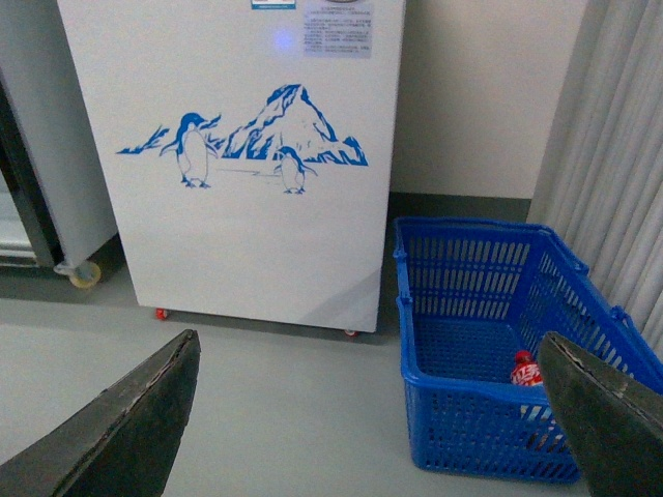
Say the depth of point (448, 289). around 934 millimetres
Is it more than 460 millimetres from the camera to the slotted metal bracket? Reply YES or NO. slotted metal bracket not found
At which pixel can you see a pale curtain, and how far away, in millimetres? (622, 155), 730 millimetres
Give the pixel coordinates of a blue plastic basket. (456, 415)
